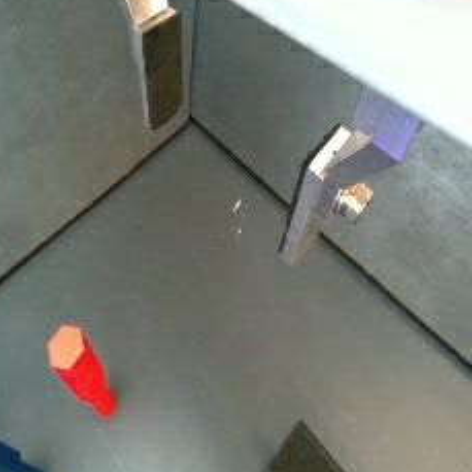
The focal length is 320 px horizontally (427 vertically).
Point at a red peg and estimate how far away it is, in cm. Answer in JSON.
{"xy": [71, 357], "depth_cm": 19.3}
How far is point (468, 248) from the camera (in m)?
0.27
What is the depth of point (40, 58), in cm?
33.5
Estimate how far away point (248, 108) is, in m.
0.39
